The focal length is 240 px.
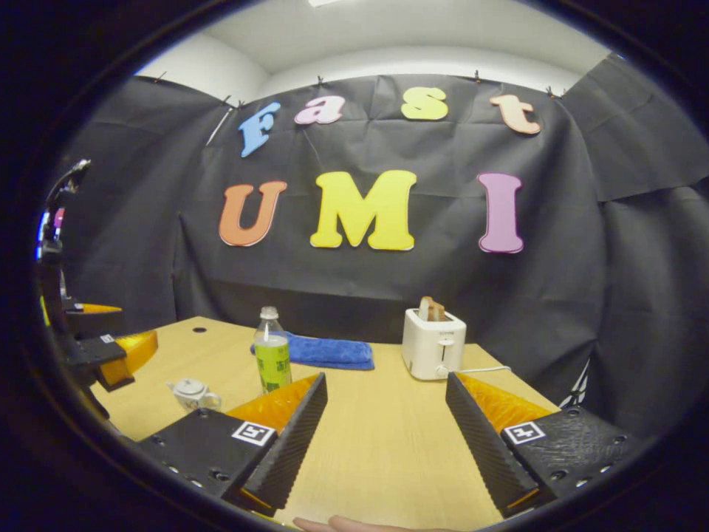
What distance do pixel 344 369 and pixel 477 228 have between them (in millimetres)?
592

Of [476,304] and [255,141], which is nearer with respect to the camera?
[476,304]

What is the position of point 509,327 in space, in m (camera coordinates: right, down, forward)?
(0.483, 0.223, 0.611)

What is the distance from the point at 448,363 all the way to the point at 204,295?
109.0 cm

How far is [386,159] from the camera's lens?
781mm

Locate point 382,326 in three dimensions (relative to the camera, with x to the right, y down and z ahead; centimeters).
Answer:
(8.9, 22.2, 74.4)

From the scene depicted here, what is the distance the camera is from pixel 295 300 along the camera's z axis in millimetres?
828

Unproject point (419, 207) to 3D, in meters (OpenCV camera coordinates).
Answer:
(0.206, -0.213, 0.723)

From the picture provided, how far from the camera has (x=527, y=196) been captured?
58.1 centimetres

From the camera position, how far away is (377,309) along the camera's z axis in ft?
2.448

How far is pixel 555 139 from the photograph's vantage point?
0.519 meters

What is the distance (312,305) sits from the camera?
2.655ft

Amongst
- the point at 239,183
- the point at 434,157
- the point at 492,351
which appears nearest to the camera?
the point at 492,351

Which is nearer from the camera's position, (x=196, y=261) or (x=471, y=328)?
(x=471, y=328)

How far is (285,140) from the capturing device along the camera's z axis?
0.939 metres

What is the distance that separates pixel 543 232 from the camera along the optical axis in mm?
565

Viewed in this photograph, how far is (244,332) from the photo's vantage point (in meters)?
0.799

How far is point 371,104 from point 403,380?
1.181 meters

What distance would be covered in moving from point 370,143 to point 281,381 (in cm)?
90.5

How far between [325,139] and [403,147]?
34.1 centimetres

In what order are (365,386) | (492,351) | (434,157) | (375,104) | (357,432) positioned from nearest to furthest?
(357,432) < (365,386) < (492,351) < (434,157) < (375,104)

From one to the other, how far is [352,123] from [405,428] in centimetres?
113.7

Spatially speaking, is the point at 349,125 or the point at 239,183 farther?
the point at 239,183
